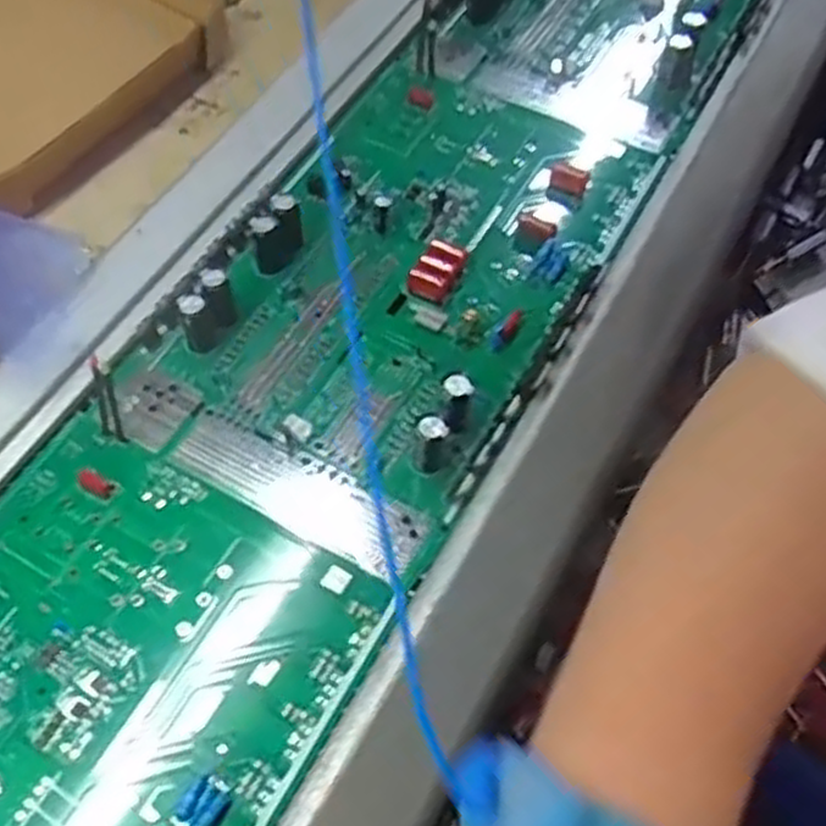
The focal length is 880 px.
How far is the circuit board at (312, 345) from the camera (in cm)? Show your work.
Edges: (510, 102), (263, 515)
Real size ~ 25.2 cm
Size in pixels = sqrt((510 - 263)**2 + (515 - 102)**2) = 481 px
Depth = focal length * real size / size in pixels = 880 * 25.2 / 481 = 46.1 cm
